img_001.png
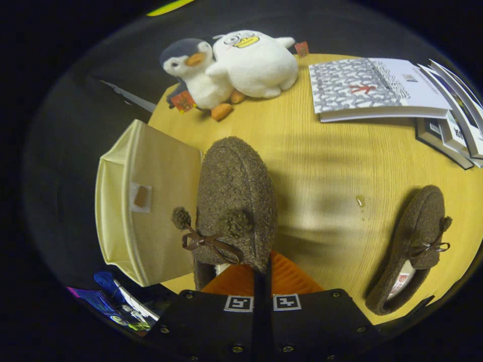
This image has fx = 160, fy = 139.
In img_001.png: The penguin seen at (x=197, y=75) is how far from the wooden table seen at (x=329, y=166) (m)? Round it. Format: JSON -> {"answer_m": 0.31}
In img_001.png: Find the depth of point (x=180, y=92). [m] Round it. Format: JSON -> {"answer_m": 0.28}
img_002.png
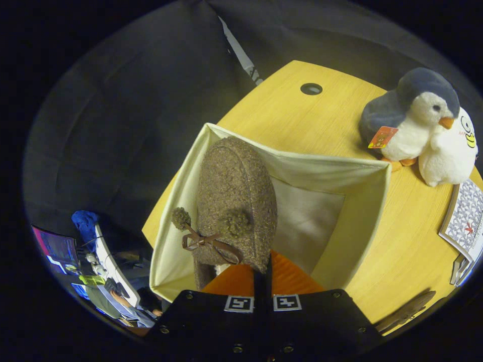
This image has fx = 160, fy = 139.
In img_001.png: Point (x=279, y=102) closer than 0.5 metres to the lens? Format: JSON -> {"answer": true}
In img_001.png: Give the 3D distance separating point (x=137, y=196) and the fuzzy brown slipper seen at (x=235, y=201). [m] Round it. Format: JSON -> {"answer_m": 0.15}
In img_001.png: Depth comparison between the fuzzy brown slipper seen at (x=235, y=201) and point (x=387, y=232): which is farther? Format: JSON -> {"answer": "point (x=387, y=232)"}
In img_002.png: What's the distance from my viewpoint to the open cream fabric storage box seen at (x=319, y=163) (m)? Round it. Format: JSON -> {"answer_m": 0.13}
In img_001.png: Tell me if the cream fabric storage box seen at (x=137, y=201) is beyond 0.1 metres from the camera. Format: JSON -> {"answer": true}
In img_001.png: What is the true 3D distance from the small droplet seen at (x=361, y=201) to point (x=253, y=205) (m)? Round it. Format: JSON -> {"answer_m": 0.19}
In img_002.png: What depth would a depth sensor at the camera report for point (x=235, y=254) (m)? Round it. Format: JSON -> {"answer_m": 0.11}
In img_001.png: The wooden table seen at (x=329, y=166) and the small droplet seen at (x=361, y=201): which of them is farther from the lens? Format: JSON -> {"answer": "wooden table"}
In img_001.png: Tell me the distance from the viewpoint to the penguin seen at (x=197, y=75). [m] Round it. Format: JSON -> {"answer_m": 0.25}
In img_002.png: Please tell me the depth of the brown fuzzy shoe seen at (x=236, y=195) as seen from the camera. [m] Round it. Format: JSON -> {"answer_m": 0.12}
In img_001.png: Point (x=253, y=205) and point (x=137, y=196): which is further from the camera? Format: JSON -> {"answer": "point (x=137, y=196)"}
